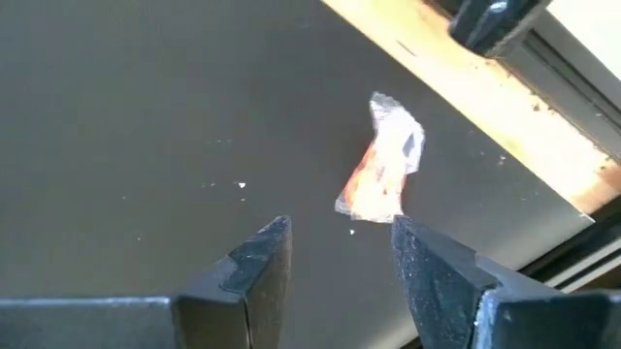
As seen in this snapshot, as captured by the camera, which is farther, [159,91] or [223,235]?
[223,235]

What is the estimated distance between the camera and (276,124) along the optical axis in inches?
5.90

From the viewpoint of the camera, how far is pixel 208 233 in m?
0.189

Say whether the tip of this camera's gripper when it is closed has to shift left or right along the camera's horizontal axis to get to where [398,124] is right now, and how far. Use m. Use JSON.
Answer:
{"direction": "right", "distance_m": 0.026}

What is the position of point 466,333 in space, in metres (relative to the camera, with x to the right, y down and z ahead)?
(0.031, 0.033, 0.065)

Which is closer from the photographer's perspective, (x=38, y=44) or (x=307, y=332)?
(x=38, y=44)

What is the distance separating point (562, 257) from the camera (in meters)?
0.182

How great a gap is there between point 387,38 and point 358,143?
1.94 inches

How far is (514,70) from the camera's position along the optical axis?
4.71 inches

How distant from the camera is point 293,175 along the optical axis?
0.543 ft

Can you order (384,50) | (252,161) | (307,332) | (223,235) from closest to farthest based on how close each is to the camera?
(384,50)
(252,161)
(223,235)
(307,332)

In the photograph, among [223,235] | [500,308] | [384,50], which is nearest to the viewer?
[500,308]

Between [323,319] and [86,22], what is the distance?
0.223 m

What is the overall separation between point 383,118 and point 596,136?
3.54 inches

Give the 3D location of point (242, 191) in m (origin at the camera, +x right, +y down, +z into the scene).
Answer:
(-0.041, 0.009, 0.172)

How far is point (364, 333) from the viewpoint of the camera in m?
0.242

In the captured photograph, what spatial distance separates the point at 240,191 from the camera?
0.172 metres

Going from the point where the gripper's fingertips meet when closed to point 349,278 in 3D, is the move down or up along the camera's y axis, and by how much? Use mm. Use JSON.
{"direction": "down", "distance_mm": 50}

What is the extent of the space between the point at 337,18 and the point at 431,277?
0.101 meters

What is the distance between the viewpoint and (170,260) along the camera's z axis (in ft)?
0.668

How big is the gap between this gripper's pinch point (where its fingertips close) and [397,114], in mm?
59

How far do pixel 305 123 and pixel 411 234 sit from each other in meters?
0.080

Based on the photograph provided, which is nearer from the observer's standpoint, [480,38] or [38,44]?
[480,38]

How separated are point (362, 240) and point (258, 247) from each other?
0.395 ft

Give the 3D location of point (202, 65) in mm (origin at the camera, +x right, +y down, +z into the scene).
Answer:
(-49, -47, 136)

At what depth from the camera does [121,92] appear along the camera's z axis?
0.143 m

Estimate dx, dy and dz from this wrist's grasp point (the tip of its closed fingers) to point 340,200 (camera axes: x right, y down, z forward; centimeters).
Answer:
(0.2, -0.5, 6.3)
